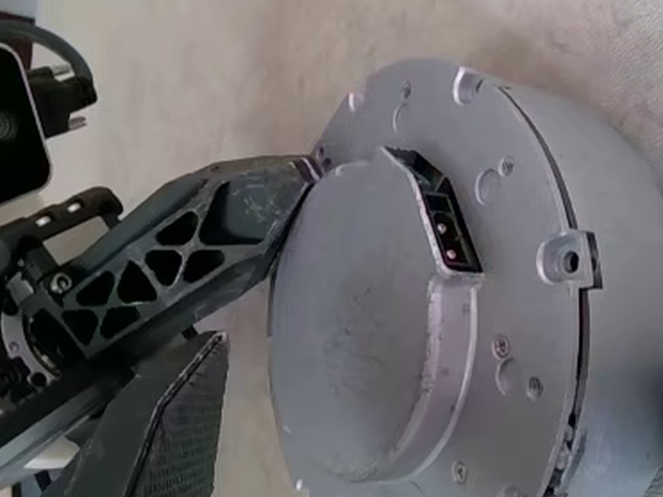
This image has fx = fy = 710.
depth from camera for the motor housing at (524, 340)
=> 3.6 inches.
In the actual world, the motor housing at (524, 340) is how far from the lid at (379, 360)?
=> 1.1 inches.
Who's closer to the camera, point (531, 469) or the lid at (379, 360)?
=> Point (531, 469).
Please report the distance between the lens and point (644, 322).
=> 3.5 inches.
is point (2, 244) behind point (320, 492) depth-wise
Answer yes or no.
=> Yes.
